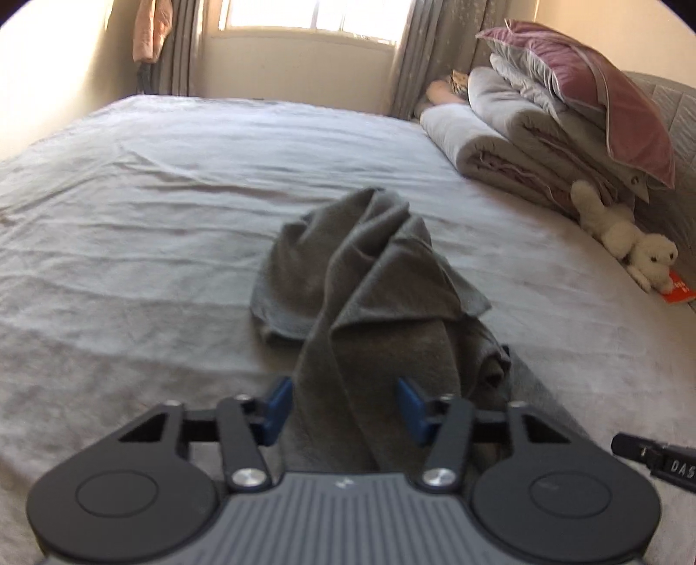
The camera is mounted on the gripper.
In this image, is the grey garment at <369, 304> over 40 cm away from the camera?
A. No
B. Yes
A.
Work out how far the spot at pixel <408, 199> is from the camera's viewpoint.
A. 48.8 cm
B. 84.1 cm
A.
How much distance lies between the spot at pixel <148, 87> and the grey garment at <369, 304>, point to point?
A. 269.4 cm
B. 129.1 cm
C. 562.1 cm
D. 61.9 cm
A.
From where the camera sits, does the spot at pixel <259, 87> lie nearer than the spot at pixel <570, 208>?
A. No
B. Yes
A.
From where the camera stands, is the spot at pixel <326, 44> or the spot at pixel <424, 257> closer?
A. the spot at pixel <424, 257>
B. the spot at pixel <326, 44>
A.
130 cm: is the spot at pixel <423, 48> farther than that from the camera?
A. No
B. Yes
B.
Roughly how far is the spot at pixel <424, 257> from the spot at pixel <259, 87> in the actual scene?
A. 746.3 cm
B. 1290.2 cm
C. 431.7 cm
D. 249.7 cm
D.
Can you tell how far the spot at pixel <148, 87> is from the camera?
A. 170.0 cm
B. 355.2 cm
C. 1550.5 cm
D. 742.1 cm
A.
